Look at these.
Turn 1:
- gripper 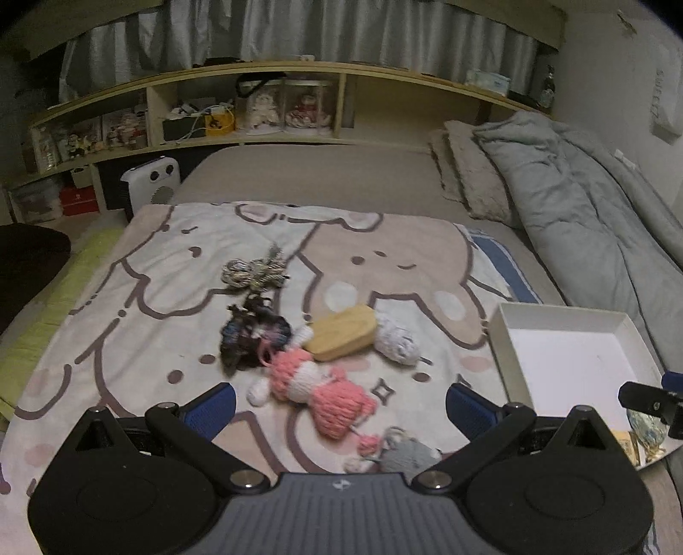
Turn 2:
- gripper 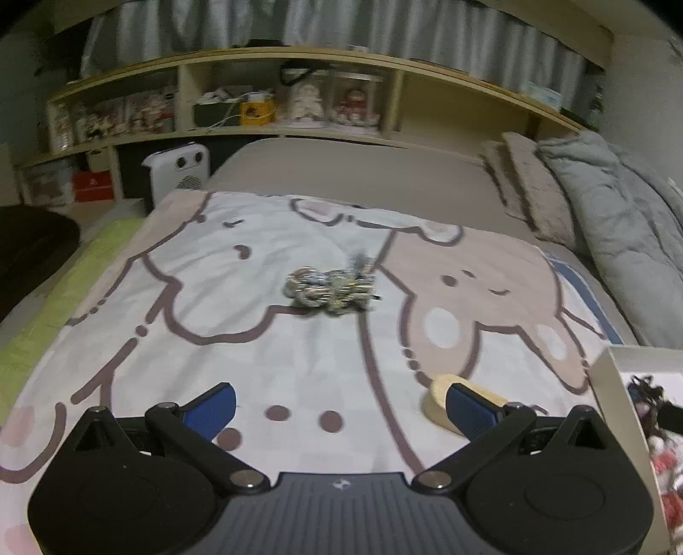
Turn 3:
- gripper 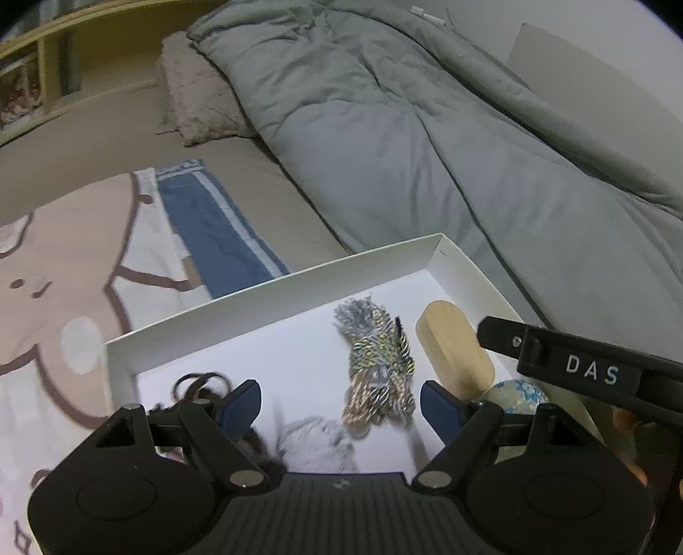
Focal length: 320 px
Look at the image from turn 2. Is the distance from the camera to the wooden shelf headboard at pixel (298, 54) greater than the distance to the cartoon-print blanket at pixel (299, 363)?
Yes

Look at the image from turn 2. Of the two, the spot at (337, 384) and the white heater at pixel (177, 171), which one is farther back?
The white heater at pixel (177, 171)

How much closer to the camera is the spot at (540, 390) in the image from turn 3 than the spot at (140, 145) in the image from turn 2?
653 millimeters

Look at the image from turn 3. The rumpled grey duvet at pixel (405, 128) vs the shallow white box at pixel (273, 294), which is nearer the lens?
The shallow white box

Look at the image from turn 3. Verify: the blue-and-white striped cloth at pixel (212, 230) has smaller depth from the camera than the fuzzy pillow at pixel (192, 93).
Yes

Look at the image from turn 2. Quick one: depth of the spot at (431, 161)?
870 millimeters

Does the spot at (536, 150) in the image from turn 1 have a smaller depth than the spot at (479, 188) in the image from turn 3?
No

